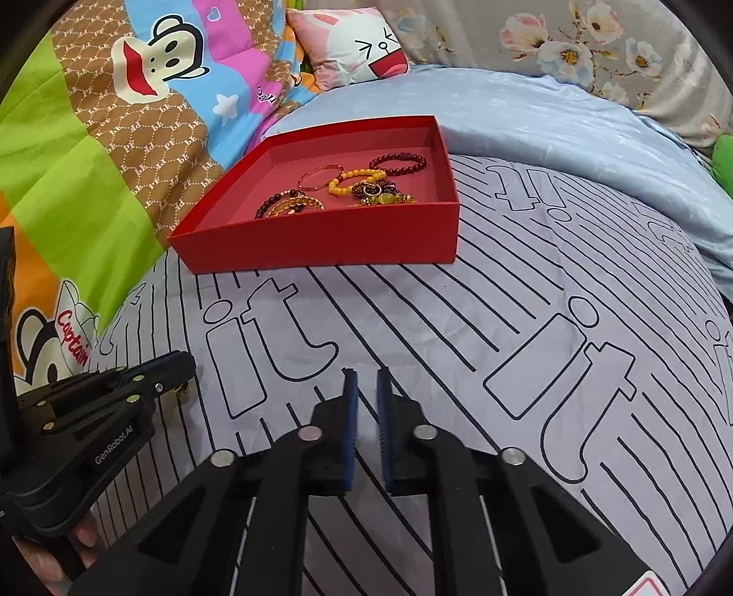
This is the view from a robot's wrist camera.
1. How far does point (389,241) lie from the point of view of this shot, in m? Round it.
about 0.19m
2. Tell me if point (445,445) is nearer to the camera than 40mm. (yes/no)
no
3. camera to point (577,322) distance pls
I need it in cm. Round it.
about 15cm
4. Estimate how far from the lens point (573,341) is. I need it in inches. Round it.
about 5in
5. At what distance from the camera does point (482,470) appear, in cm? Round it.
about 6cm
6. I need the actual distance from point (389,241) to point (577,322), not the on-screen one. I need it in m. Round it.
about 0.14m
